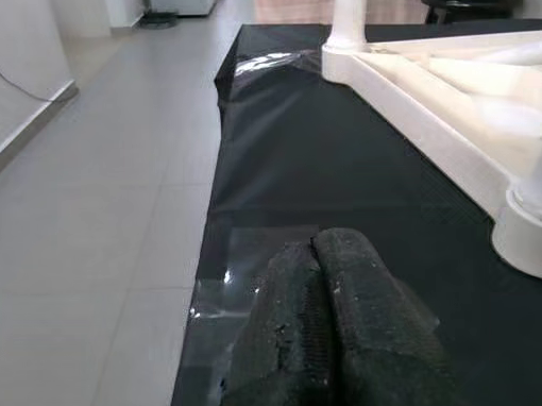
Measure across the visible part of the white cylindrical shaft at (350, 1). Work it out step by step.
True span ≈ 3.4 cm
Edges: (335, 0), (365, 2)
Span in the image = √((365 - 335)² + (2 - 0)²) = 30 px
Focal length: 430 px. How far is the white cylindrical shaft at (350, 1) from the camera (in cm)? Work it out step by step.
Distance from the camera = focal length · true span / span in the image = 430 · 3.4 / 30 = 48.7 cm
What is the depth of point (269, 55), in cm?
58.9
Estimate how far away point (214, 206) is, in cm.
30.9
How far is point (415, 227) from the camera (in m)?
0.284
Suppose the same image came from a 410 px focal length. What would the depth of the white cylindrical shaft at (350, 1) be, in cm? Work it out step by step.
Distance from the camera = focal length · true span / span in the image = 410 · 3.4 / 30 = 46.5 cm
